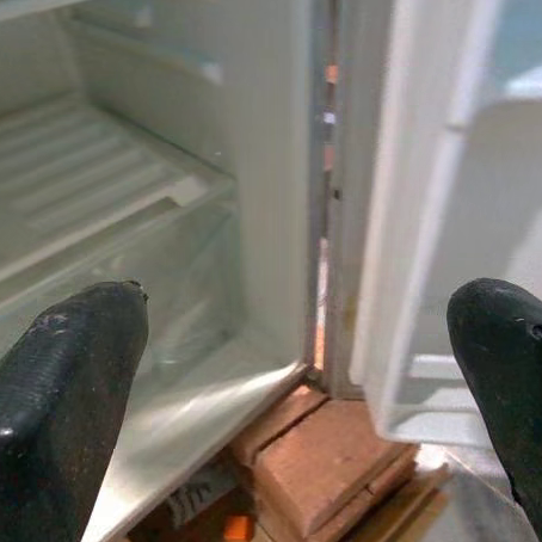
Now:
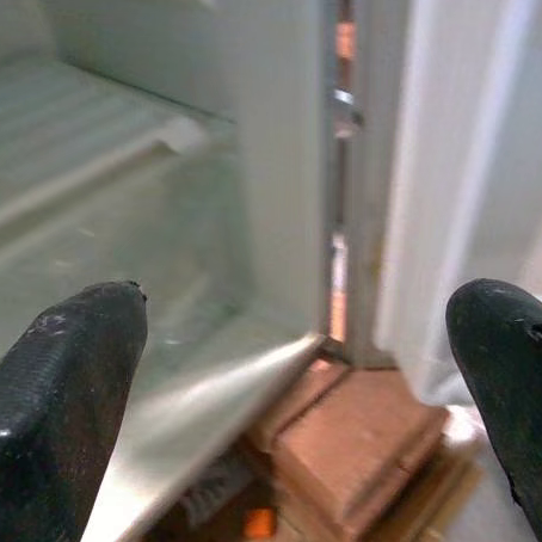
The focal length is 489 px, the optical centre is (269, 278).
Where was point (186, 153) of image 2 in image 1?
[191, 206]
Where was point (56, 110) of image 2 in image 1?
[81, 158]
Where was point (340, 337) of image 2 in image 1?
[322, 367]
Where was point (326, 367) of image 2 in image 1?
[307, 393]
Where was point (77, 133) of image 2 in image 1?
[97, 183]
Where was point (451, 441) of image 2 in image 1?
[420, 469]
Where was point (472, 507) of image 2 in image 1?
[436, 532]
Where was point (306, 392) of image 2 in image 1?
[286, 415]
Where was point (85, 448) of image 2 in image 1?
on the gripper
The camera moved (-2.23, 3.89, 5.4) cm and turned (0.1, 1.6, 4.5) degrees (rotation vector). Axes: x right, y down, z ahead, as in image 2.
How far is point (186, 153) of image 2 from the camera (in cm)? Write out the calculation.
Same point in image 1: (191, 206)
Lens distortion: small
Corrected for the turn = (191, 206) rotated by (-0.1, -1.6, -4.5) degrees = (172, 213)
Parallax in y = 213 − 153 = 60 px
Pixels from centre = 213 − 278 = -65 px
Depth = (focal length × move down − pixels from centre × move ahead) ÷ parallax = (489 × 3.89 − (-65) × 5.4) ÷ 60 = (1902.21 − (-351)) ÷ 60 = 2253.21 ÷ 60 = 37.6 cm
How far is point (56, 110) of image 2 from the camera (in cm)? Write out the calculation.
Same point in image 1: (81, 158)
Lens distortion: small
Corrected for the turn = (81, 158) rotated by (-0.1, -1.6, -4.5) degrees = (56, 173)
Parallax in y = 173 − 110 = 63 px
Pixels from centre = 173 − 278 = -105 px
Depth = (focal length × move down − pixels from centre × move ahead) ÷ parallax = (489 × 3.89 − (-105) × 5.4) ÷ 63 = (1902.21 − (-567)) ÷ 63 = 2469.21 ÷ 63 = 39.2 cm
